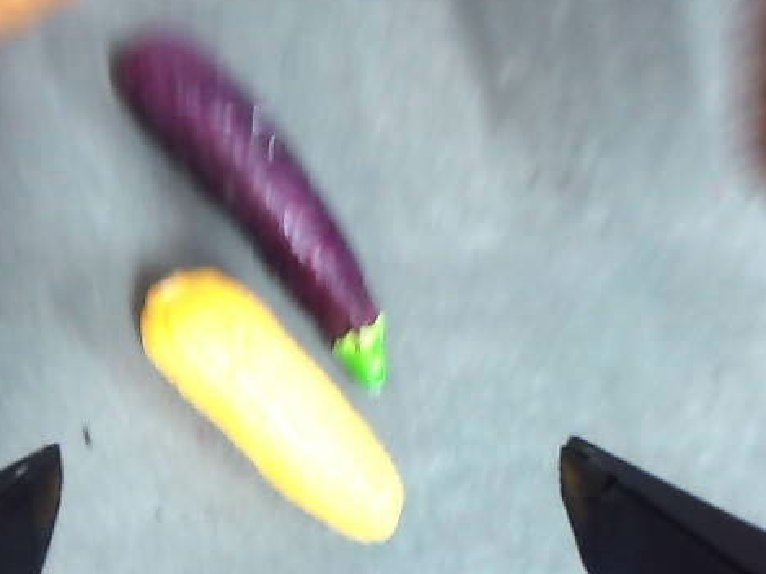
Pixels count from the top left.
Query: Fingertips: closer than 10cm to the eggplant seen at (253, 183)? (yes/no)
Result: no
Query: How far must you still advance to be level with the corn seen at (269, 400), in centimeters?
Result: 12.0cm
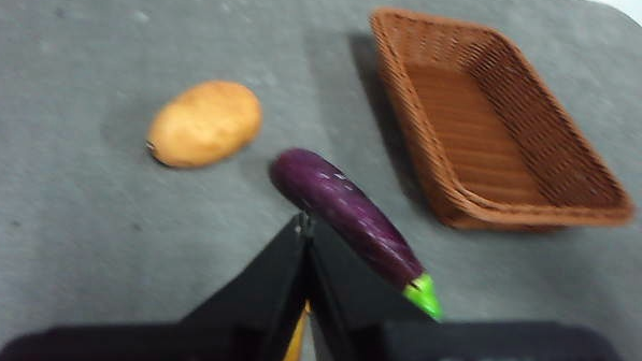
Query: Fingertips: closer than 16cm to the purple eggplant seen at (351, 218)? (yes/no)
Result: no
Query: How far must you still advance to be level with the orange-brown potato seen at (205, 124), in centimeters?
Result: 22.1cm
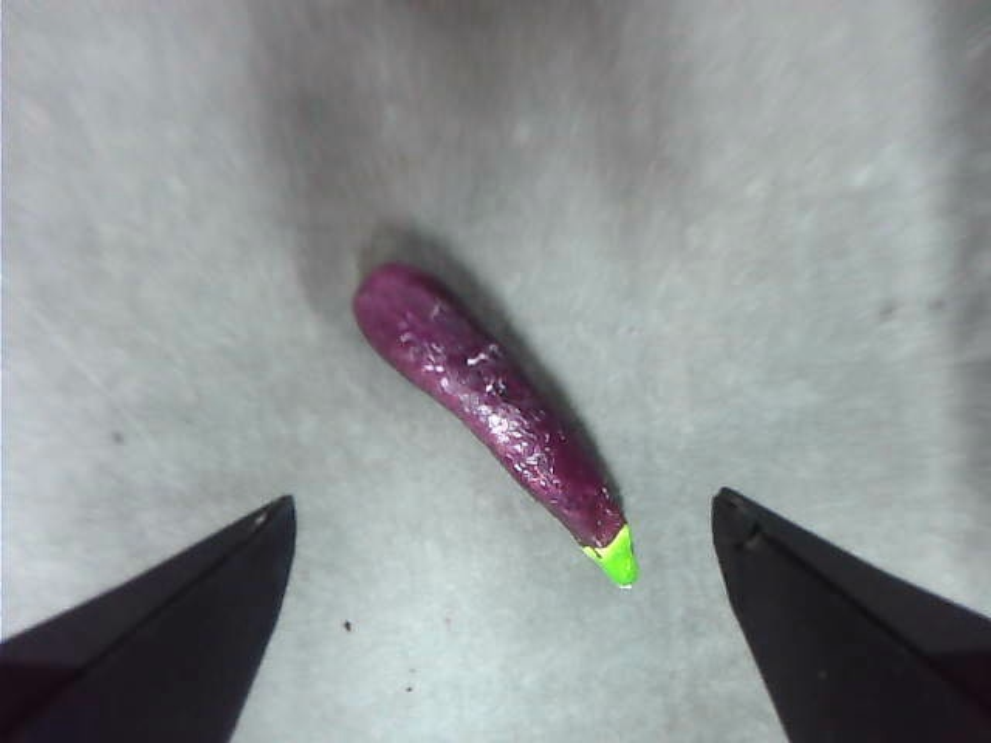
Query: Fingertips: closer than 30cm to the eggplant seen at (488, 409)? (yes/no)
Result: yes
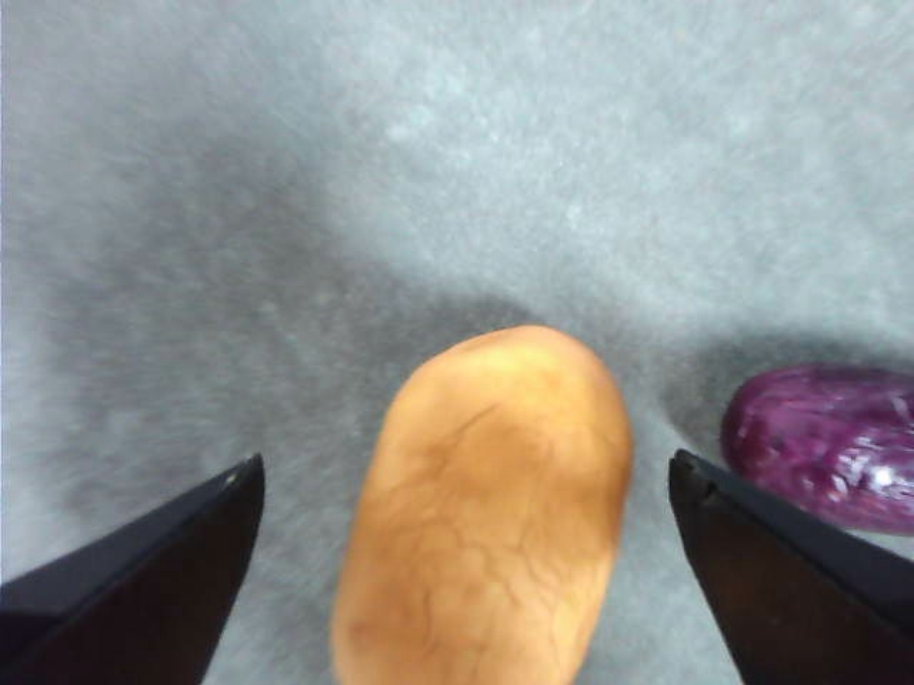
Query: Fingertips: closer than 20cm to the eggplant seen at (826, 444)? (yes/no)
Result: yes
